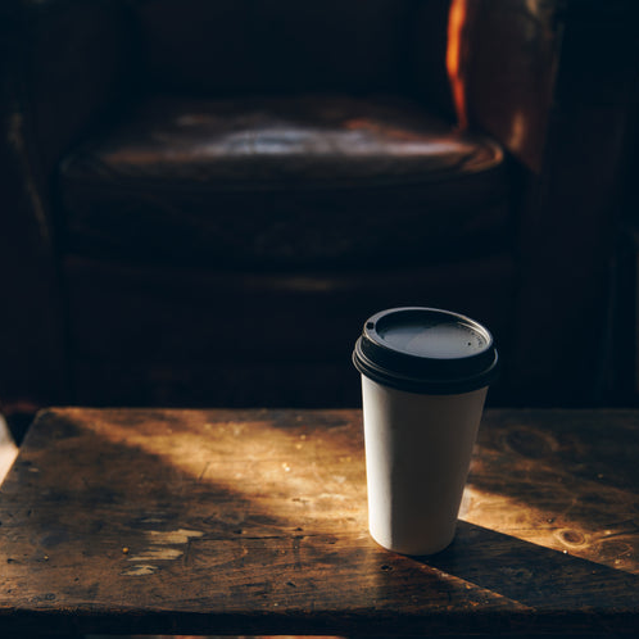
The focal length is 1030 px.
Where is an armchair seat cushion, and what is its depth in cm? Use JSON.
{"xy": [282, 184], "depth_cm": 121.6}
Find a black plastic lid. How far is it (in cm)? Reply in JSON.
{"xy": [426, 352], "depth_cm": 64.9}
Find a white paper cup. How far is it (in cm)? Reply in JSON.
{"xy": [420, 420], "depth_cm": 66.1}
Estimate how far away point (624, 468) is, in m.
0.782
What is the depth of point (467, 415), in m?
0.666
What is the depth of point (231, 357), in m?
1.304
